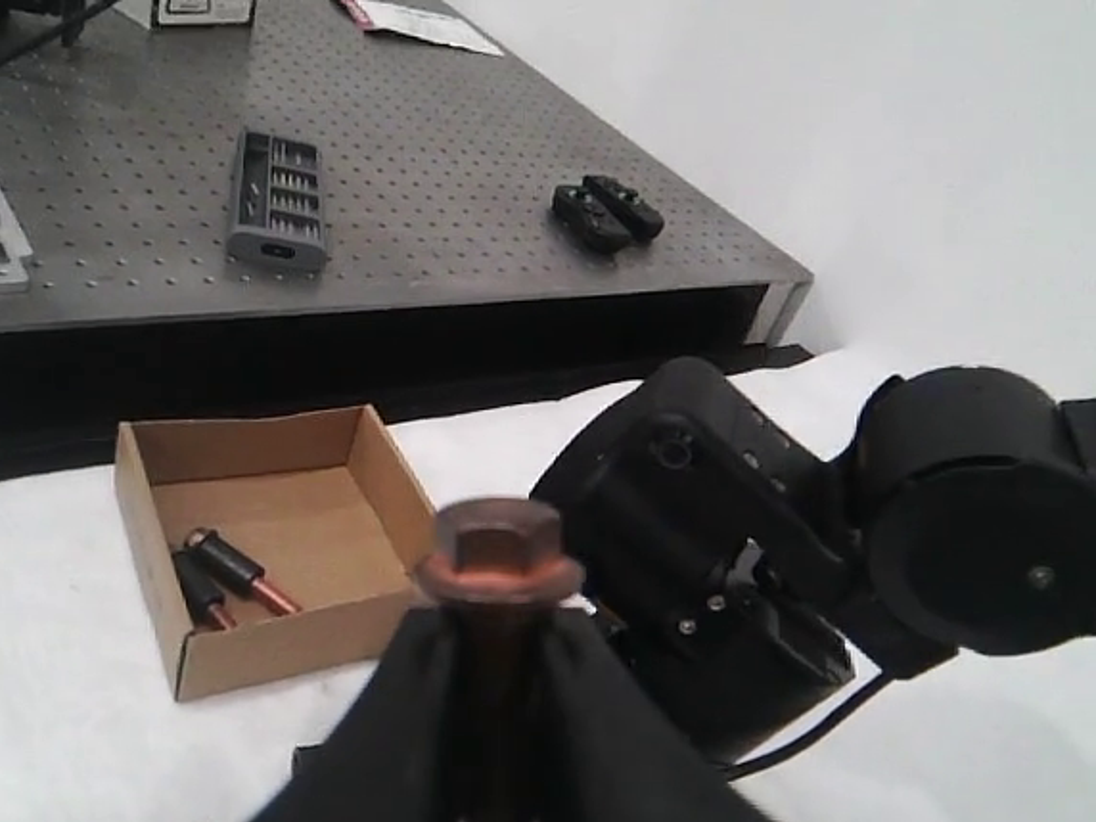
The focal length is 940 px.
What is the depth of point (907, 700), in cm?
58.5
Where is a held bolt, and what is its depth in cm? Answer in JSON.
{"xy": [497, 577], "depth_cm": 10.7}
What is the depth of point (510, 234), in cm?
85.2
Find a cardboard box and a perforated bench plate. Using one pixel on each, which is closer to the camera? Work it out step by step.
Cardboard box: at (294, 650), depth ≈ 46.0 cm
Perforated bench plate: at (447, 156), depth ≈ 96.5 cm
Compare the depths: 46.0 < 96.5
Closer to the camera: cardboard box
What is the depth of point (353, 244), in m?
0.748
